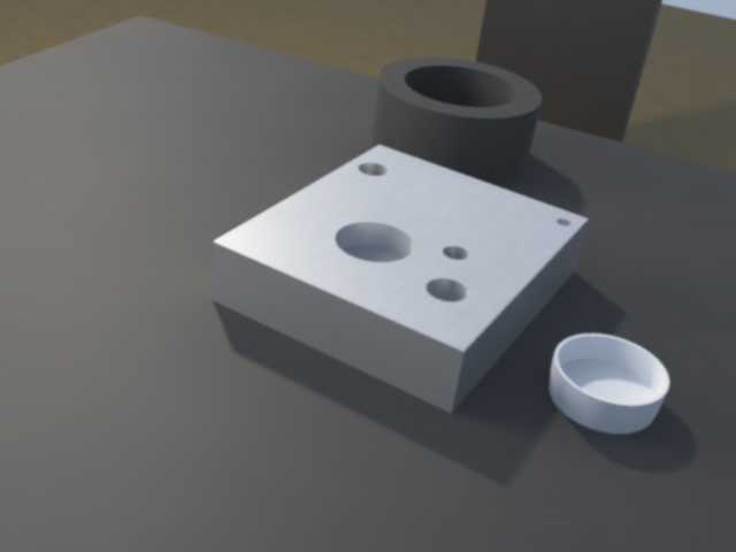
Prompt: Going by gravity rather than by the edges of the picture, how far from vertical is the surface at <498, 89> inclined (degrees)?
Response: 0°

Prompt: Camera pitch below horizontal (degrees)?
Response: 32°

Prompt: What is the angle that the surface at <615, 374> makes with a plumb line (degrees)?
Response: 90°

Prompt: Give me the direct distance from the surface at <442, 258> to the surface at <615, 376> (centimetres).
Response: 9.9 centimeters

